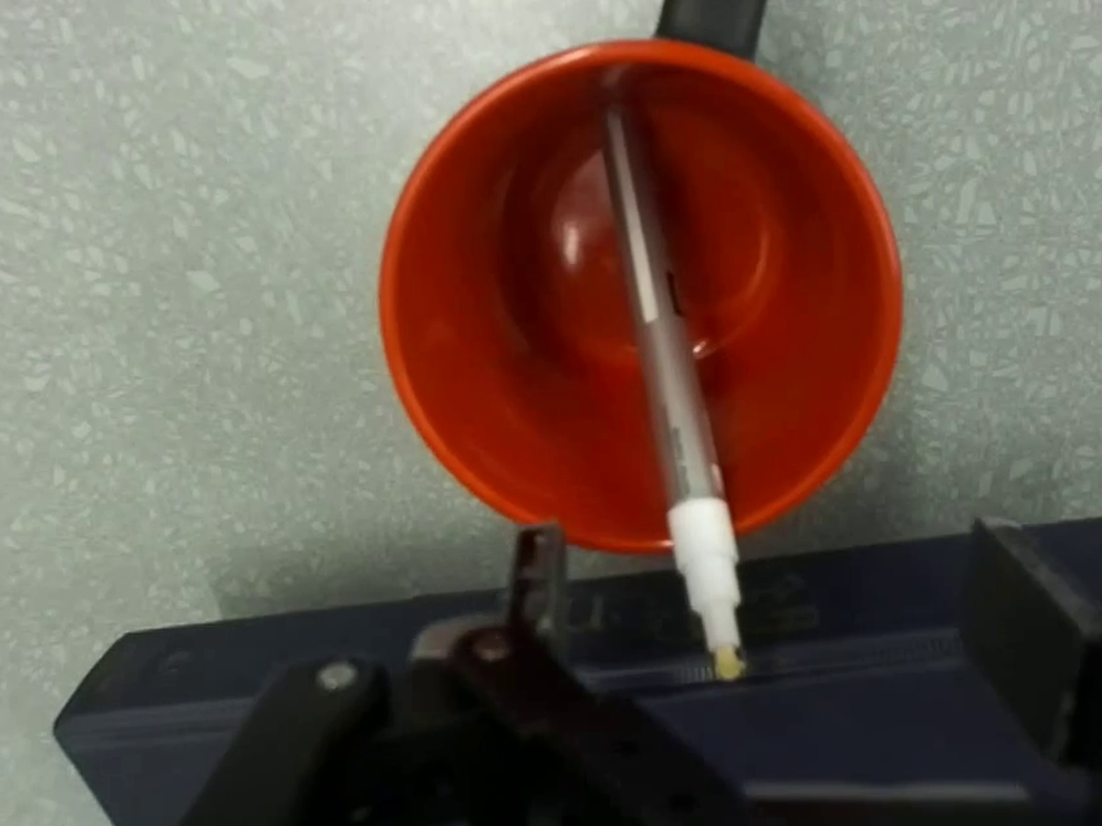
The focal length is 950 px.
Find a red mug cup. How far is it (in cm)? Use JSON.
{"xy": [506, 310], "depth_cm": 21.5}
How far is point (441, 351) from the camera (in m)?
0.180
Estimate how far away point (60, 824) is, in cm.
34.6
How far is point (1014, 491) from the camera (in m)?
0.257
